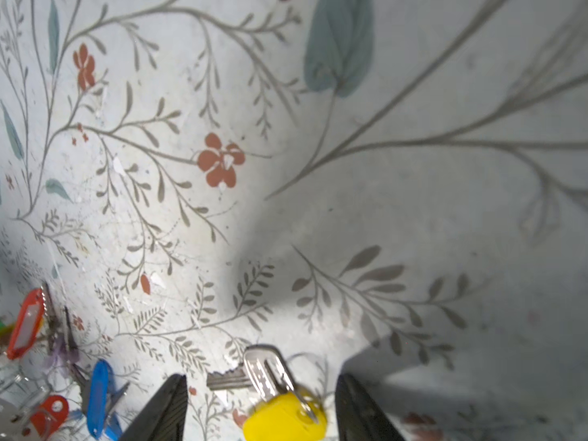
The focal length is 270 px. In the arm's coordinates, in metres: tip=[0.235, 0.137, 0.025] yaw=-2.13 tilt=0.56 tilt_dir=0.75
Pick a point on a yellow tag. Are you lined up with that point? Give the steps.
Yellow tag: at (279, 429)
Spot straight below the gripper: (279, 359)
Gap right in the picture ≈ 0.002 m
Gap up in the picture ≈ -0.032 m
Picture right, in the arm's axes = (cos(yaw), sin(yaw)) = (cos(-2.13), sin(-2.13)) = (-0.531, -0.848)
Picture up, in the arm's axes = (-sin(yaw), cos(yaw)) = (0.848, -0.531)
Move = gap right × picture right + gap up × picture up = 0.002 × (-0.531, -0.848) + (-0.032) × (0.848, -0.531) = (-0.028, 0.015) m
New position = tip + move = (0.235, 0.137) + (-0.028, 0.015) = (0.207, 0.152) m
Distance to move = √((-0.028)² + 0.015²) = 0.032 m
Lined up (within 0.02 m)? 0.032 ≥ 0.02, so no
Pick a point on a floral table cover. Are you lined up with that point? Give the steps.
Floral table cover: at (365, 184)
Spot straight below the gripper: (279, 359)
Gap right in the picture ≈ 0.026 m
Gap up in the picture ≈ 0.067 m
Picture right, in the arm's axes = (cos(yaw), sin(yaw)) = (cos(-2.13), sin(-2.13)) = (-0.531, -0.848)
Picture up, in the arm's axes = (-sin(yaw), cos(yaw)) = (0.848, -0.531)
Move = gap right × picture right + gap up × picture up = 0.026 × (-0.531, -0.848) + 0.067 × (0.848, -0.531) = (0.043, -0.058) m
New position = tip + move = (0.235, 0.137) + (0.043, -0.058) = (0.278, 0.079) m
Distance to move = √(0.043² + (-0.058)²) = 0.072 m
Lined up (within 0.02 m)? 0.072 ≥ 0.02, so no
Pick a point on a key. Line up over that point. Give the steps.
Key: at (228, 380)
Spot straight below the gripper: (279, 359)
Gap right in the picture ≈ -0.026 m
Gap up in the picture ≈ -0.025 m
Picture right, in the arm's axes = (cos(yaw), sin(yaw)) = (cos(-2.13), sin(-2.13)) = (-0.531, -0.848)
Picture up, in the arm's axes = (-sin(yaw), cos(yaw)) = (0.848, -0.531)
Move = gap right × picture right + gap up × picture up = -0.026 × (-0.531, -0.848) + (-0.025) × (0.848, -0.531) = (-0.007, 0.035) m
New position = tip + move = (0.235, 0.137) + (-0.007, 0.035) = (0.228, 0.172) m
Distance to move = √((-0.007)² + 0.035²) = 0.036 m
Lined up to begin with (within 0.02 m)? 0.036 ≥ 0.02, so no
